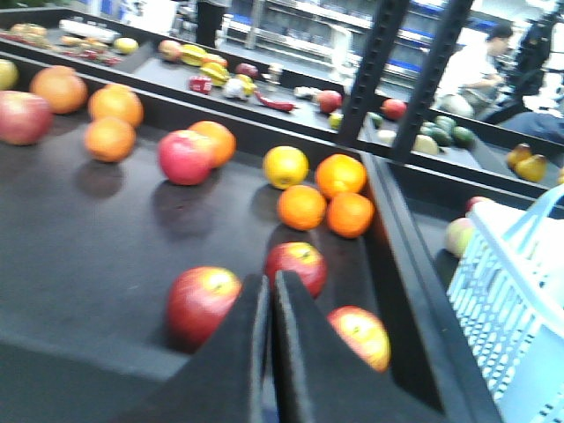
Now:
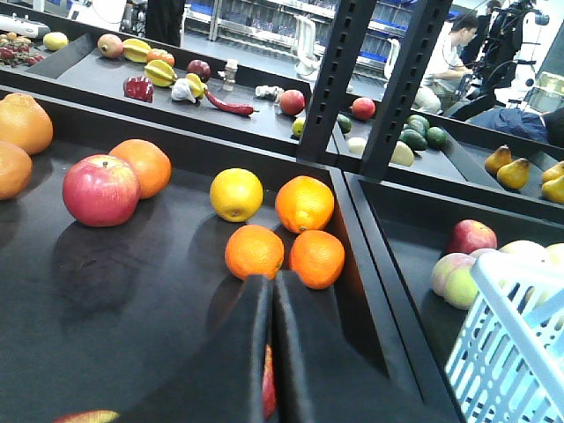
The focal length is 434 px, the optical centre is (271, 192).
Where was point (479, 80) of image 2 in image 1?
[511, 88]
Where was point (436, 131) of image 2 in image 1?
[462, 131]
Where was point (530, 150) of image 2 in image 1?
[553, 151]
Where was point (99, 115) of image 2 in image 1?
[173, 103]
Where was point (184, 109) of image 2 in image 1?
[238, 103]
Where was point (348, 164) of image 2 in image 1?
[377, 150]
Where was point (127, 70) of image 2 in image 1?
[185, 71]
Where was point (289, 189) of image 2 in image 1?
[328, 164]
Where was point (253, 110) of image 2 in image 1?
[294, 107]
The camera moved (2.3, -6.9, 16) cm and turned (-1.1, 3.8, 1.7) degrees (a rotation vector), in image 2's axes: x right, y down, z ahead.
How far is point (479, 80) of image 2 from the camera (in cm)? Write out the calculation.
Match in image 1: (511, 88)
Lens distortion: small
Without the rotation = (511, 88) rotated by (1.1, -3.8, -1.7) degrees = (473, 76)
Parallax in x = 473 - 479 = -6 px, too small to triangulate
Depth ≈ 258.3 cm
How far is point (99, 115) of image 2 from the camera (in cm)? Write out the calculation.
Match in image 1: (173, 103)
Lens distortion: small
Without the rotation = (173, 103) rotated by (1.1, -3.8, -1.7) degrees = (139, 96)
Parallax in x = 139 - 99 = 40 px
Pixels from centre = 139 - 271 = -132 px
Depth = (focal length × move right - pixels from centre × move ahead) / parallax = (434 × 2.3 - (-132) × 16) / 40 = (998.2 - (-2112)) / 40 = 3110.2 / 40 = 77.8 cm
